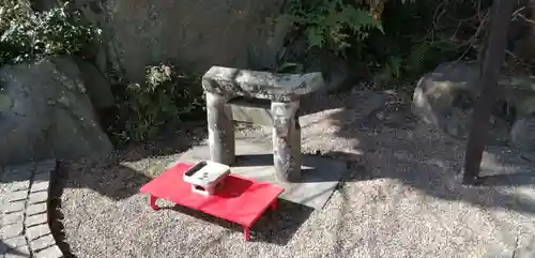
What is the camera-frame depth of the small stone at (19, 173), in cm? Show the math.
Edges: (1, 175), (33, 170)
True size across the line of sight ≈ 30.5 cm
Size in the image = sqrt((33 - 1)^2 + (175 - 170)^2) = 32 px
Focal length ≈ 520 px
Depth = focal length * true size / size in the image = 520 * 30.5 / 32 = 495.6 cm
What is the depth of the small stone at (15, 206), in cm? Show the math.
Edges: (2, 208), (25, 205)
True size across the line of sight ≈ 19.3 cm
Size in the image = sqrt((25 - 2)^2 + (208 - 205)^2) = 23 px
Depth = focal length * true size / size in the image = 520 * 19.3 / 23 = 436.3 cm
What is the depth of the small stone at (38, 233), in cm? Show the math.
Edges: (25, 235), (49, 226)
True size across the line of sight ≈ 20.1 cm
Size in the image = sqrt((49 - 25)^2 + (235 - 226)^2) = 26 px
Depth = focal length * true size / size in the image = 520 * 20.1 / 26 = 402.0 cm
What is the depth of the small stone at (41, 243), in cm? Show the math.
Edges: (31, 247), (54, 238)
True size across the line of sight ≈ 19.2 cm
Size in the image = sqrt((54 - 31)^2 + (247 - 238)^2) = 25 px
Depth = focal length * true size / size in the image = 520 * 19.2 / 25 = 399.4 cm
